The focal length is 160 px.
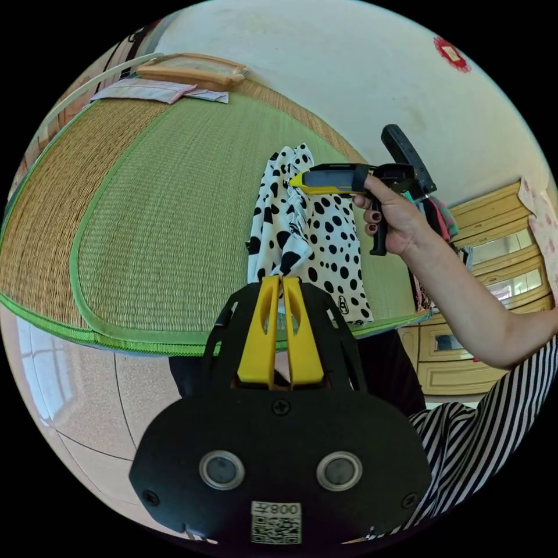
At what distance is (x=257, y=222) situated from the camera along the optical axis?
33.9 cm

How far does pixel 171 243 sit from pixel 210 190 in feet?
0.528

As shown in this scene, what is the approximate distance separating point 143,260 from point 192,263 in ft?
0.293

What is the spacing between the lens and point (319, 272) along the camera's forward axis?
421 millimetres

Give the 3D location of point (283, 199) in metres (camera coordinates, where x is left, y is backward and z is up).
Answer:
(-0.010, -0.397, 0.223)

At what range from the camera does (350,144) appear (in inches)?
42.65

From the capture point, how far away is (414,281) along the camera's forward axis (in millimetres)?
1108

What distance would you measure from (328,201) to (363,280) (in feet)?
1.050

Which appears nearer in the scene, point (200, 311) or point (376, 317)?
point (200, 311)

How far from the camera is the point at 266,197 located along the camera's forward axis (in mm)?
369

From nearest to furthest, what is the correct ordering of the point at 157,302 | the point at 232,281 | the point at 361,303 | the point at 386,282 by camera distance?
1. the point at 157,302
2. the point at 232,281
3. the point at 361,303
4. the point at 386,282

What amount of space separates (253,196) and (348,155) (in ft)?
3.601

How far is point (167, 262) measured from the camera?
0.803ft

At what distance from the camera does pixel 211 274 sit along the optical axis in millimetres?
287

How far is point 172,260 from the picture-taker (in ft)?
0.821

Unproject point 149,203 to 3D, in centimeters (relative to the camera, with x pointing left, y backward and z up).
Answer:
(25.6, -23.6, 15.7)

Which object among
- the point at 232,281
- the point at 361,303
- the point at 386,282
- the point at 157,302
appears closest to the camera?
the point at 157,302

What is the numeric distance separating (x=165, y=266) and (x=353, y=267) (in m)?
0.523

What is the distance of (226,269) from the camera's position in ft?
1.007

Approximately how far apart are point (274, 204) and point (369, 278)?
492mm

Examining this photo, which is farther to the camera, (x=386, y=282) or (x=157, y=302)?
(x=386, y=282)

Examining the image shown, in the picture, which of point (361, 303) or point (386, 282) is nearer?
point (361, 303)

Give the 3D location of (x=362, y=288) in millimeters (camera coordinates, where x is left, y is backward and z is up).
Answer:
(-284, -523, -16)
